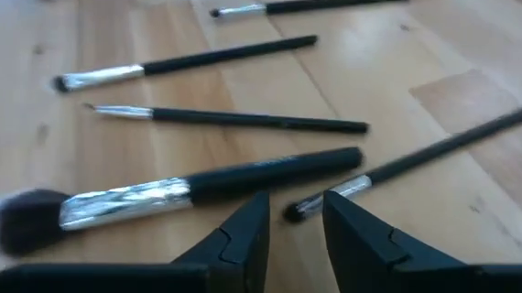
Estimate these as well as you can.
Turned a quarter turn clockwise, would the silver ferrule at (x=101, y=207) sit above the dark handle at (x=192, y=60) in the picture? Answer: yes
With scissors working down from the picture's top, which of the dark handle at (x=192, y=60) or the makeup brush at (x=40, y=215) do they reach first? Answer: the dark handle
Would a leftward swipe starting at the silver ferrule at (x=101, y=207), as seen by the camera, head toward the dark handle at (x=192, y=60)? Answer: no
After rotating the image 180 degrees, would the silver ferrule at (x=101, y=207) be shown higher than the dark handle at (x=192, y=60)? Answer: yes
